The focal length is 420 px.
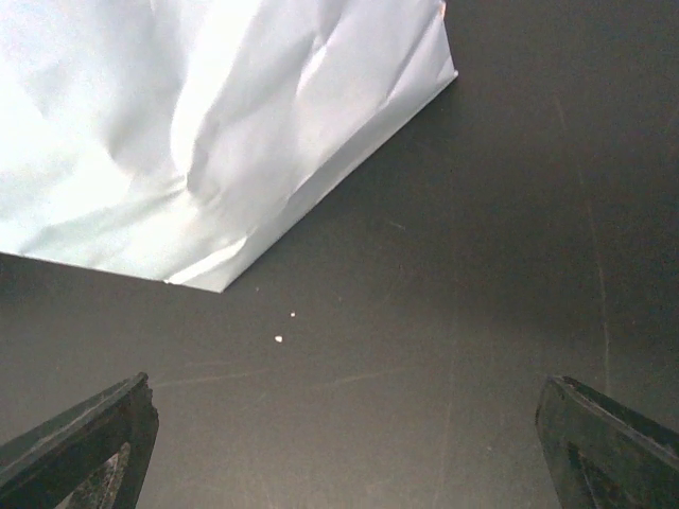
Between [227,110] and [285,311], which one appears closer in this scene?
[227,110]

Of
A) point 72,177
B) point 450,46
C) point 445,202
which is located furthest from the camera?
point 450,46

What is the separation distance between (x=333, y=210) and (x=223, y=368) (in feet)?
0.407

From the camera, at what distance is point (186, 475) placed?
0.845ft

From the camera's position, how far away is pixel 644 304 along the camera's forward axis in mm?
195

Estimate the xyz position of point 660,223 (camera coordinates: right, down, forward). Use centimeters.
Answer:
(15.9, -1.6, 20.1)

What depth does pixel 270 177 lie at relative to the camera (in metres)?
0.196

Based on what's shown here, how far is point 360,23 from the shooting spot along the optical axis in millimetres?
168

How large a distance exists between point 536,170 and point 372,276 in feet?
0.355

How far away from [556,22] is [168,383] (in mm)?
334

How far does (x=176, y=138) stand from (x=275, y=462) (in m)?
0.188

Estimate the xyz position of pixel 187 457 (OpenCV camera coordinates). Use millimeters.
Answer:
(-94, 128, 260)

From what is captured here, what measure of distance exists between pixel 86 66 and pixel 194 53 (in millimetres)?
32

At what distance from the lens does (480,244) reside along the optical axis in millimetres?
229

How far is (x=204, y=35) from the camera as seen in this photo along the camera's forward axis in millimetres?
127

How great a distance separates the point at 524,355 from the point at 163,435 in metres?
0.227

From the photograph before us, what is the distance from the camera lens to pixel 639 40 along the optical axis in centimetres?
22.5

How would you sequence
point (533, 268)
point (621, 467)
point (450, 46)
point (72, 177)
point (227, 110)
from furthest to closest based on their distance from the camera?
point (450, 46) → point (533, 268) → point (227, 110) → point (72, 177) → point (621, 467)

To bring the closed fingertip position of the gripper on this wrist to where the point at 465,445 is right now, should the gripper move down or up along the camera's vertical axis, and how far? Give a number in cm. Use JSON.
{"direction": "down", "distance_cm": 6.2}

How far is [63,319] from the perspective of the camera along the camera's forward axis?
0.329 meters

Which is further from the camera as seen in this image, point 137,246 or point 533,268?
point 533,268

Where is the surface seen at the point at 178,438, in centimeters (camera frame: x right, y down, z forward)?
(-10.1, 11.8, 26.6)

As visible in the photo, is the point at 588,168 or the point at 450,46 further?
the point at 450,46

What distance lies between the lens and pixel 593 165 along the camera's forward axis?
21.8 cm

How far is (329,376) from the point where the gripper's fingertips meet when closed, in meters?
0.150

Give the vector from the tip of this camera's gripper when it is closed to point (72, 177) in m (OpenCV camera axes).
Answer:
(-0.086, -0.058, 0.035)

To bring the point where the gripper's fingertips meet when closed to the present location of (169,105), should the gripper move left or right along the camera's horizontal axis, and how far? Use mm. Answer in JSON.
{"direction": "left", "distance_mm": 57}
